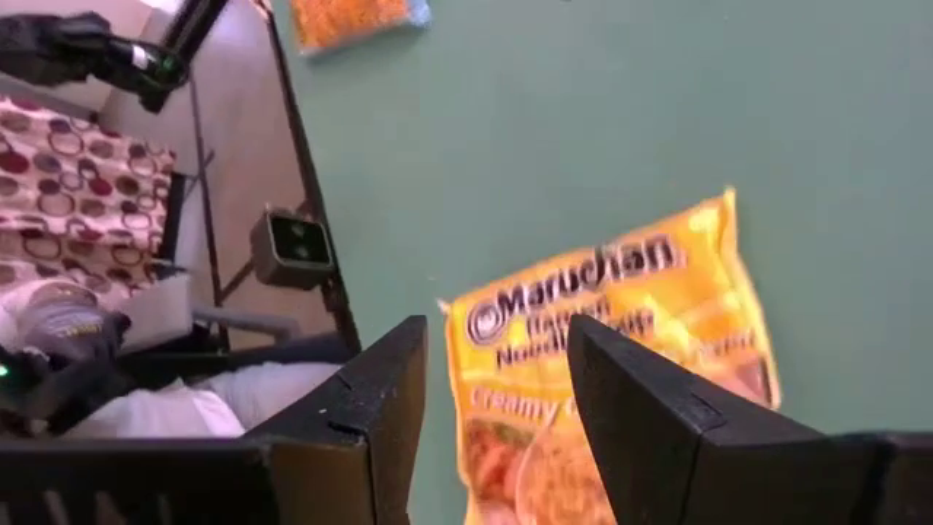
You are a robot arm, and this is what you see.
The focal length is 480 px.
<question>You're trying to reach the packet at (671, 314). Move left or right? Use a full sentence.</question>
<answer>The packet at (671, 314) is positioned to the gripper's right.</answer>
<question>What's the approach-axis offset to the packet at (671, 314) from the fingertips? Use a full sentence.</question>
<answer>The axial distance from the jaws to the packet at (671, 314) is 0.071 m.</answer>
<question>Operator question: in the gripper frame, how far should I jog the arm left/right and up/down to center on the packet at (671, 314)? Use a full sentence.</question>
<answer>To center the packet at (671, 314) on the tool axis, the gripper moves 0.070 m right and 0.028 m down.</answer>
